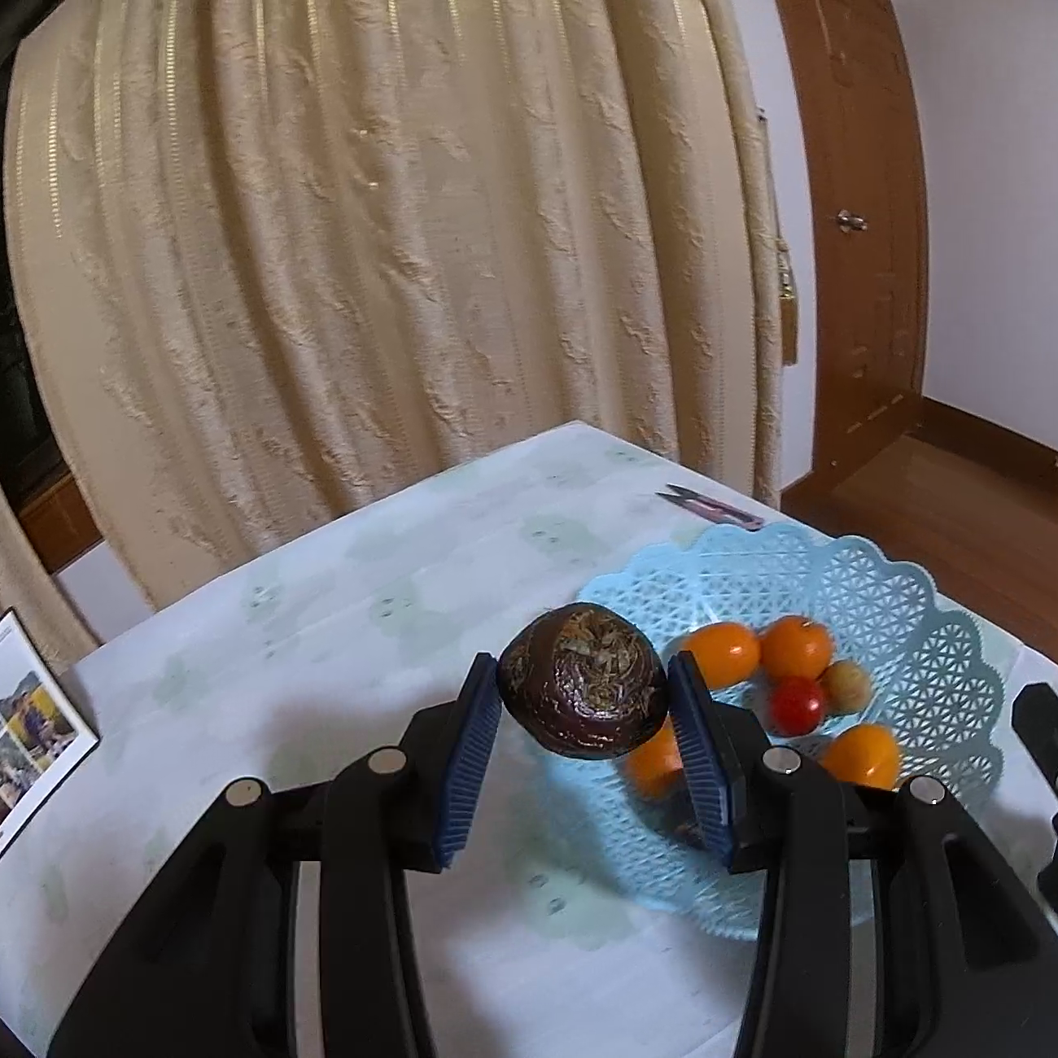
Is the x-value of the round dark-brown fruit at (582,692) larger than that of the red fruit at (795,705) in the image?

no

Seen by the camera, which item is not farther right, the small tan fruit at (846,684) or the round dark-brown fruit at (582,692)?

the round dark-brown fruit

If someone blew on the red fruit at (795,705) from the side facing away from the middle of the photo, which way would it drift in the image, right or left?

left

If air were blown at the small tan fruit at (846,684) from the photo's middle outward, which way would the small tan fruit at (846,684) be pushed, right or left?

right

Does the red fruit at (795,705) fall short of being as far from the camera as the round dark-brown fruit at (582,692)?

no

